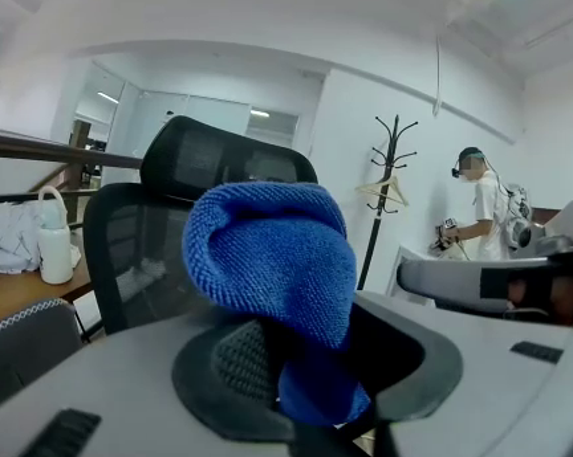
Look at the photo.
[request] What's the z-distance of the spot at (x=312, y=109) from the camera in metres?
[reply] Around 3.05 meters.
[request] What's the z-distance of the chair at pixel (x=177, y=198) from the camera in metres?
[reply] Around 0.33 meters.
[request] What's the z-distance of the spot at (x=203, y=57) from the camera in metres?
[reply] Around 2.55 meters.
